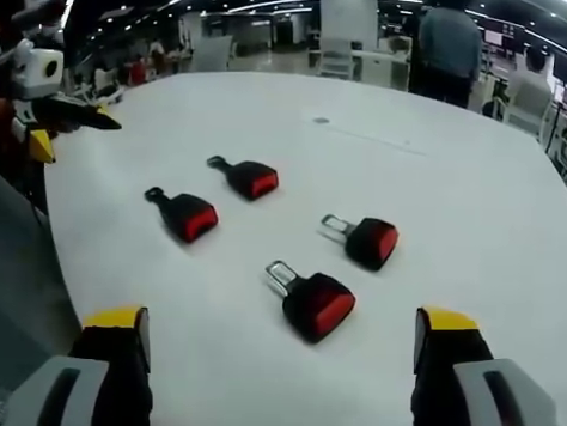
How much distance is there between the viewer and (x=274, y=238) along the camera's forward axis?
0.964 ft

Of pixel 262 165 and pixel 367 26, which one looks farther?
pixel 367 26

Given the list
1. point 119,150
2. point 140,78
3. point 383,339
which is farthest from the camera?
point 140,78

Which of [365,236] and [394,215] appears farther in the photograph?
[394,215]

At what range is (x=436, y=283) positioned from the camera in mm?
229

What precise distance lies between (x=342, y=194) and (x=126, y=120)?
2.803ft

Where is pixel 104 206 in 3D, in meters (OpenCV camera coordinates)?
(-0.306, -0.008, 0.356)

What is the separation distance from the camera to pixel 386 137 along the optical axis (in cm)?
51.4

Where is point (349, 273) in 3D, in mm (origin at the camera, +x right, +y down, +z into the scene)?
(69, 63, 251)

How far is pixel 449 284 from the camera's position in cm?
22.5

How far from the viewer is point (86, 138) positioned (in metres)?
0.683

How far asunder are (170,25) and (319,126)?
6497 mm

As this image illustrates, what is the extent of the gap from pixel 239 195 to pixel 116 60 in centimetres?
647.9

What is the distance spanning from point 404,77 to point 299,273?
3408 millimetres

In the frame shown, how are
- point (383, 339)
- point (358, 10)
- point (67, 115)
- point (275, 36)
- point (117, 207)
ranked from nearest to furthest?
point (383, 339) < point (67, 115) < point (117, 207) < point (358, 10) < point (275, 36)

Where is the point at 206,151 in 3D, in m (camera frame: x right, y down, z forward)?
(-0.156, -0.125, 0.485)

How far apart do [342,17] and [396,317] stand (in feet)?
17.093

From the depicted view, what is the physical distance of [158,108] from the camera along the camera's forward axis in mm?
838

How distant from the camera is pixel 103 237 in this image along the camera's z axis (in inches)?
11.69

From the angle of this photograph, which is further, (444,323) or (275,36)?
(275,36)

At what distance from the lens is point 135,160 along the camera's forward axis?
48.0 cm

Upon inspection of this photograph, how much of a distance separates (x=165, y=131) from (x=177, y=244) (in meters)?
0.460

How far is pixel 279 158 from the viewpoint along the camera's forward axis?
1.458ft
